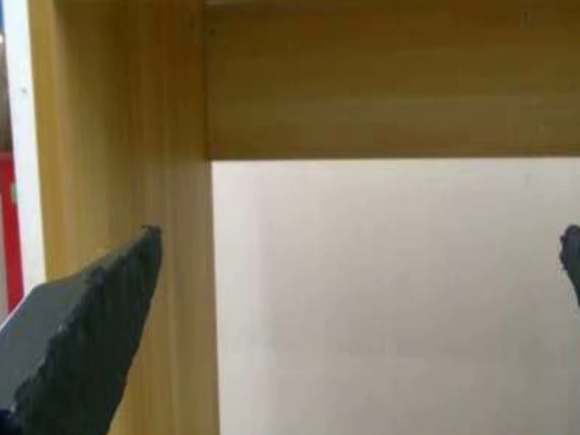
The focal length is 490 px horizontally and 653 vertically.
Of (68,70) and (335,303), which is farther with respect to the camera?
(335,303)

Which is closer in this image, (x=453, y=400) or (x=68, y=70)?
(x=68, y=70)

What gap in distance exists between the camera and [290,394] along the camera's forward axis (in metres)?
1.120

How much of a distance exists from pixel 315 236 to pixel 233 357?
29.0 centimetres

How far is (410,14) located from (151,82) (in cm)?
37.2

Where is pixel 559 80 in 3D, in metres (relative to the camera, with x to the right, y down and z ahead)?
(0.389, -0.148, 0.686)

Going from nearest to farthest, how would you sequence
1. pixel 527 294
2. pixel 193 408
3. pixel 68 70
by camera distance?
1. pixel 68 70
2. pixel 193 408
3. pixel 527 294

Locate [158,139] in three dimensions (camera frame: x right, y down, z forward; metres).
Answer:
(-0.170, -0.076, 0.662)

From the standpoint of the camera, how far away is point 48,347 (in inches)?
3.15

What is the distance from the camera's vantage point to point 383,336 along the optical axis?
1065 mm

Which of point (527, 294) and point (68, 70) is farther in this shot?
point (527, 294)

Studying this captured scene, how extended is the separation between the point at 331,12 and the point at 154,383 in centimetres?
46.8

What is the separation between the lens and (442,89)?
0.721 meters

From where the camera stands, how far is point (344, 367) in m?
1.089

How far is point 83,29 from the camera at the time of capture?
19.69 inches

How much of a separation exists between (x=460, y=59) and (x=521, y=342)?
539mm

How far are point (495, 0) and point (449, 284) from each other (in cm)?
48.1

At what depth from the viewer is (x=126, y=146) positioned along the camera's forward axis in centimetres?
58.3

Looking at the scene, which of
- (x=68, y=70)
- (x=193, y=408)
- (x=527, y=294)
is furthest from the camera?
(x=527, y=294)

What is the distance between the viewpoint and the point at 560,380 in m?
1.001

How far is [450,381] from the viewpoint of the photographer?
104.8 cm

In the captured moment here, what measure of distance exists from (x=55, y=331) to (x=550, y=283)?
1.081 m

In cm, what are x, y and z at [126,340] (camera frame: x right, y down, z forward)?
(-3.4, 1.9, 10.5)
